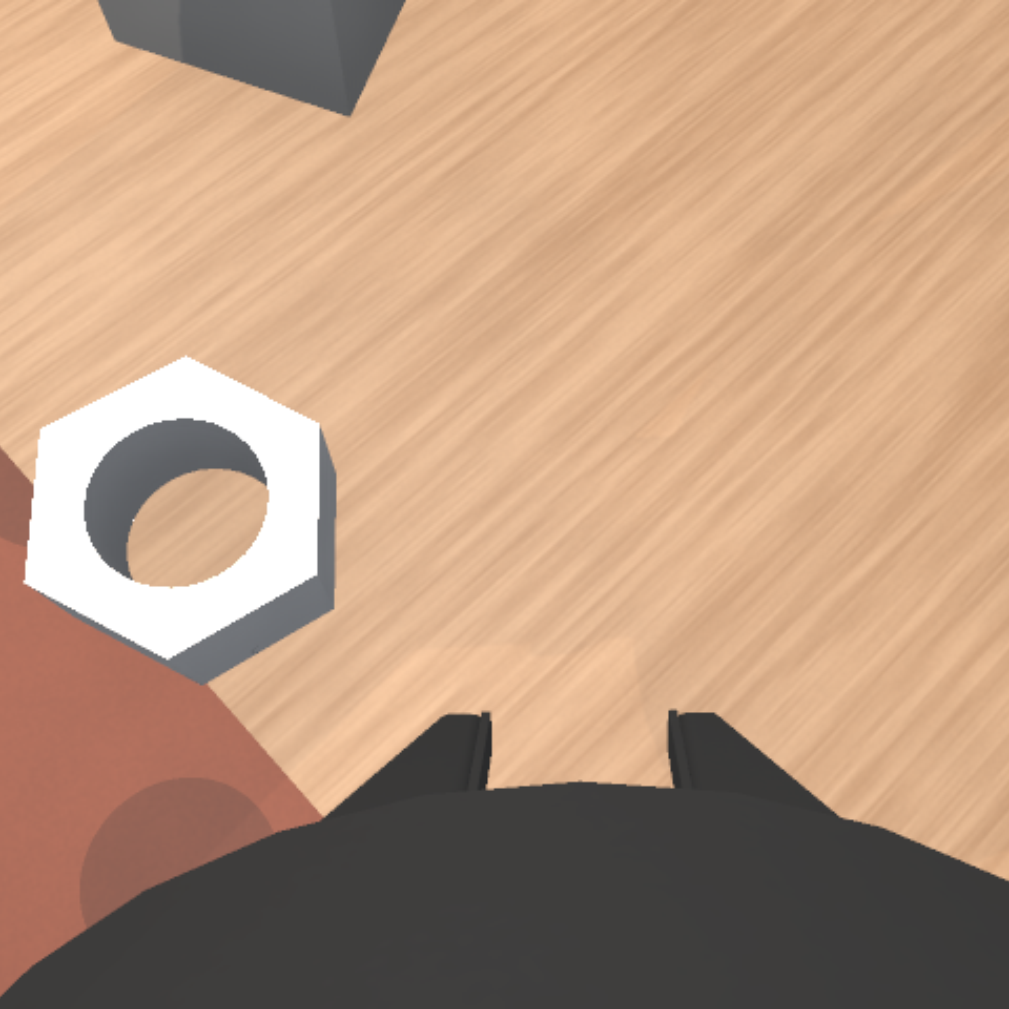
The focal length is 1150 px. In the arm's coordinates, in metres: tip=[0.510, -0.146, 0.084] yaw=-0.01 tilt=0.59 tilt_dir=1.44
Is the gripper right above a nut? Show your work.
Nut: pixel (150, 452)
Where the gripper would land: (568, 750)
Error right in the image ~ -0.052 m
Error up in the image ~ 0.035 m
Image right, in the arm's axes = (cos(yaw), sin(yaw)) = (cos(-0.01), sin(-0.01)) = (1.000, -0.010)
Image up, in the arm's axes = (-sin(yaw), cos(yaw)) = (0.010, 1.000)
Move = error right * image right + error up * image up = -0.052 * (1.000, -0.010) + 0.035 * (0.010, 1.000) = (-0.052, 0.036) m
Target = tip + move = (0.510, -0.146) + (-0.052, 0.036) = (0.458, -0.110) m
Distance to move = sqrt((-0.052)**2 + 0.036**2) = 0.063 m
Lined up (within 0.02 m)? 0.063 >= 0.02, so no
